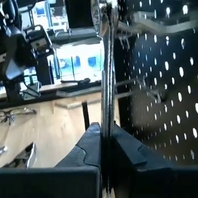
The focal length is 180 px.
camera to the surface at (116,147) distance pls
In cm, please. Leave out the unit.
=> 7.7
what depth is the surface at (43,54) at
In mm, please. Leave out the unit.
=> 306
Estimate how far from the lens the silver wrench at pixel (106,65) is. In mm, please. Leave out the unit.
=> 85
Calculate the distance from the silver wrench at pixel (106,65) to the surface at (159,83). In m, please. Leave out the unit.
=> 0.148
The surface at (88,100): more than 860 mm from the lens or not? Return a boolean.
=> false
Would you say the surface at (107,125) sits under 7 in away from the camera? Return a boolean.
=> true
